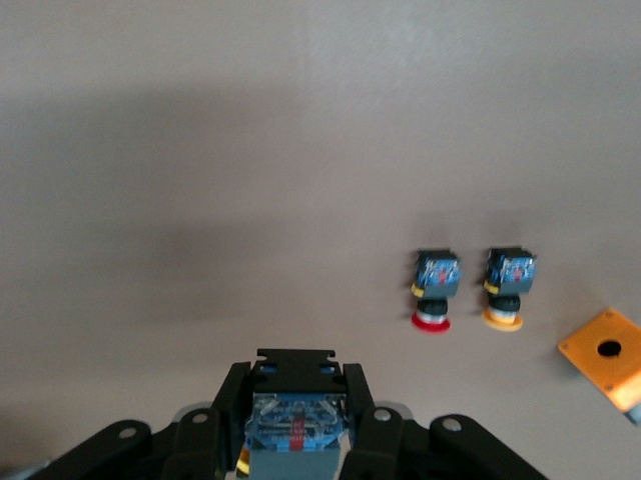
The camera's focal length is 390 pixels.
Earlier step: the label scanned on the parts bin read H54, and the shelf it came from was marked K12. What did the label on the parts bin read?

The label on the parts bin read H54.

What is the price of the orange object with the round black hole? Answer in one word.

Unknown

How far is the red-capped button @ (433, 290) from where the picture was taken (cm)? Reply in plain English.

Relative to the camera, the red-capped button @ (433, 290) sits at a depth of 35.7cm.

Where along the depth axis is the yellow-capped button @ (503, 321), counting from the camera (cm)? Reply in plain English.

As far as I can tell, the yellow-capped button @ (503, 321) is 37.9cm from the camera.

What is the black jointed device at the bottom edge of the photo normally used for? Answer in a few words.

Gripping and moving objects

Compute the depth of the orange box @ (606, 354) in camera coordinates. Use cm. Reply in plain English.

In this image, the depth of the orange box @ (606, 354) is roughly 39.3cm.

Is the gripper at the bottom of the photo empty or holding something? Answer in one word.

Empty

